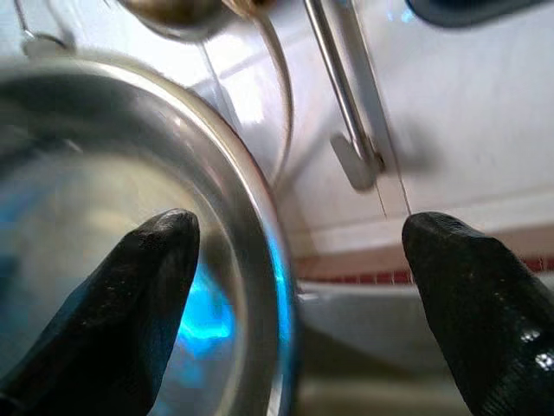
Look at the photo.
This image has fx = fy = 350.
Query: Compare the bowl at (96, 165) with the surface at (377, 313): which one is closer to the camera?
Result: bowl at (96, 165)
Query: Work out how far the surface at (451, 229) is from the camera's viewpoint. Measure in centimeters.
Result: 8.4
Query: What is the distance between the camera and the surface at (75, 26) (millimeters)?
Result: 535
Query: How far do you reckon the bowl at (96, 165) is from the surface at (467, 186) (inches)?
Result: 14.8
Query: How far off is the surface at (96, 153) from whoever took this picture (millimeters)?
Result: 128
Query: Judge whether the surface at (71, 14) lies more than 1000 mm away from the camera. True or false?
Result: False
